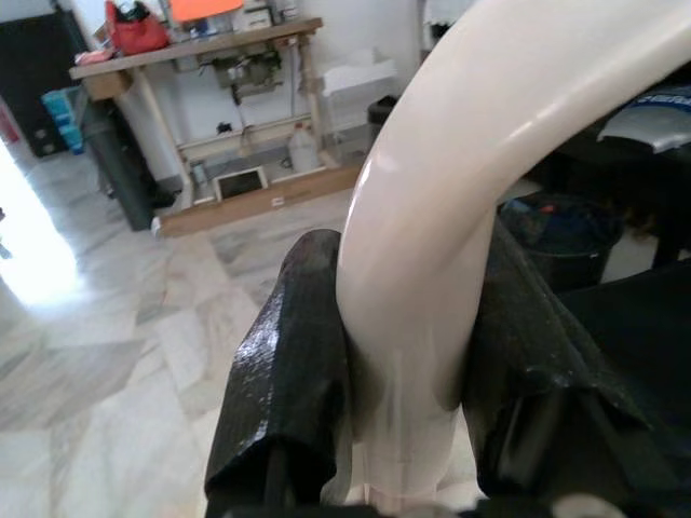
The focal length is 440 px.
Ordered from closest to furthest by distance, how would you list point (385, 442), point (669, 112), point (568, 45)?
1. point (568, 45)
2. point (385, 442)
3. point (669, 112)

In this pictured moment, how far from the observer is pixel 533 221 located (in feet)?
3.319

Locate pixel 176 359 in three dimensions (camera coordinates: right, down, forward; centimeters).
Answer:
(-46.7, 29.4, 120.5)

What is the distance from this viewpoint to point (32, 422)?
1.104 metres

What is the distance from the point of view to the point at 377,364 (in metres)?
0.065

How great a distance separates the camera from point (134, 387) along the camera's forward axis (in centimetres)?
114.2

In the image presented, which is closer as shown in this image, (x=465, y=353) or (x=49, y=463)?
(x=465, y=353)

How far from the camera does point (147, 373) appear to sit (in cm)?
117.9

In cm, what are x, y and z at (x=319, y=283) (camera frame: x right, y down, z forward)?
(-0.4, 0.5, 7.3)

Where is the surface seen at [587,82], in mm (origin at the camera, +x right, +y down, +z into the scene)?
(33, -23, 59)

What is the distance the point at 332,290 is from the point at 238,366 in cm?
1.9

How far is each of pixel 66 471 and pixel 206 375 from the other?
35.0cm

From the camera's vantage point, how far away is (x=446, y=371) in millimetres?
68

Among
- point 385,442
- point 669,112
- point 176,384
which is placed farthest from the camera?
point 176,384

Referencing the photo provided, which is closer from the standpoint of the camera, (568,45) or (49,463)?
(568,45)

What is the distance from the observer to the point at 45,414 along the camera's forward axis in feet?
3.666

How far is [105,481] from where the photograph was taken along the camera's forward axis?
3.058 ft

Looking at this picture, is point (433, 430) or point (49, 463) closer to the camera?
point (433, 430)

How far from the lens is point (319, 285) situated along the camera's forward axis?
7.3cm

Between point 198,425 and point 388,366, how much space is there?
108.0 centimetres

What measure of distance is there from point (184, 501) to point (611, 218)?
3.556 feet

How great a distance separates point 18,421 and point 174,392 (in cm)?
40.6

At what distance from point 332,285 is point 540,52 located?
0.149 feet
